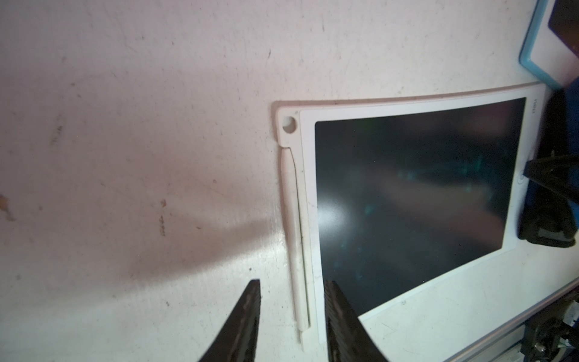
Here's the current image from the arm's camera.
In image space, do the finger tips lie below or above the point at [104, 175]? below
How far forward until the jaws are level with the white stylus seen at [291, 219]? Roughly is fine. 4 centimetres
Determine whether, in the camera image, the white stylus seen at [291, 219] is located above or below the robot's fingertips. above
